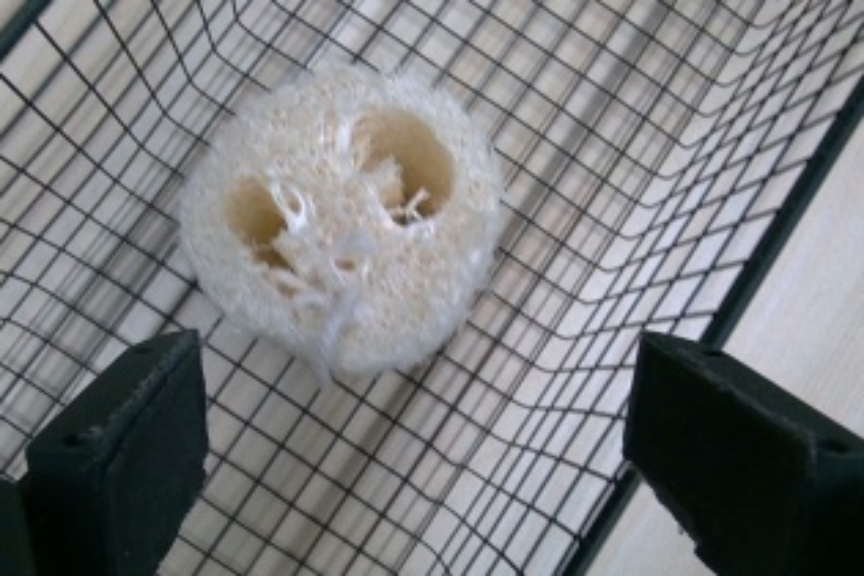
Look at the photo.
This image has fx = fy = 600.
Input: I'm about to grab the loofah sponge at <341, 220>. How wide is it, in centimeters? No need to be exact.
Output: 6 centimetres
